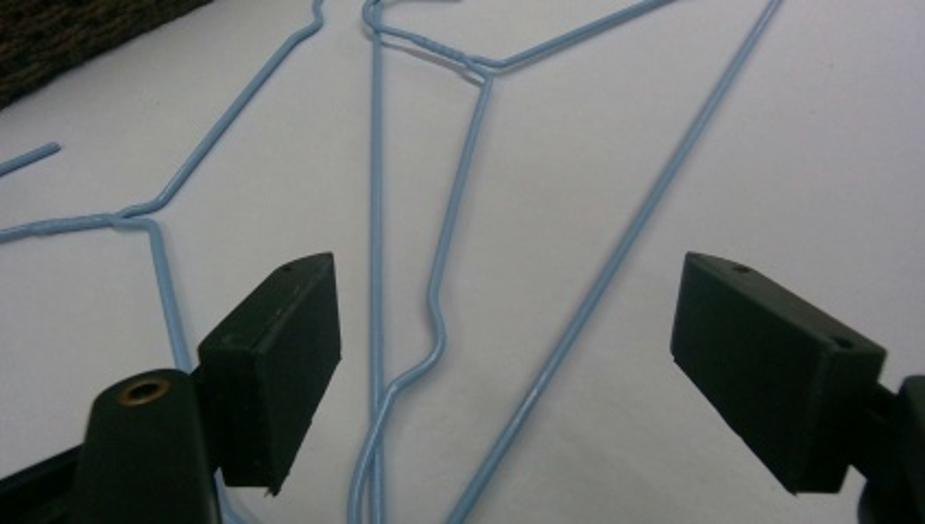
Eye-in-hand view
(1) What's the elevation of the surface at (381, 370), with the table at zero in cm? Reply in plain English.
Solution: Its height is 0.0 cm.
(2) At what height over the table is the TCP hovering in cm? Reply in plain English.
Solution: The tips are 6.5 cm up.
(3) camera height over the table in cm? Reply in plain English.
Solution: The camera is at 16.5 cm.
